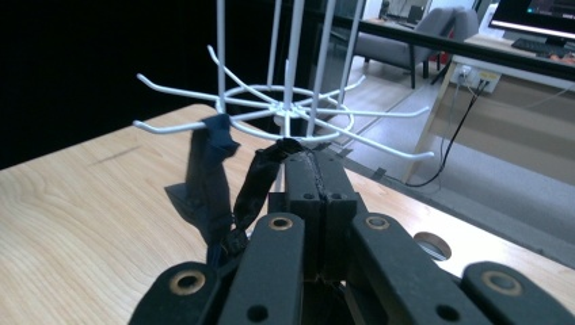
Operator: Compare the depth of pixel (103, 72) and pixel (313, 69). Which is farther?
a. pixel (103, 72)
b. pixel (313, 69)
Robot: b. pixel (313, 69)
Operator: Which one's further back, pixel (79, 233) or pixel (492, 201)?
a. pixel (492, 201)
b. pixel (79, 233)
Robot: a. pixel (492, 201)
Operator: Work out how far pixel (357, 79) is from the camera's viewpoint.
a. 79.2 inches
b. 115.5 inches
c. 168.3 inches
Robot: b. 115.5 inches
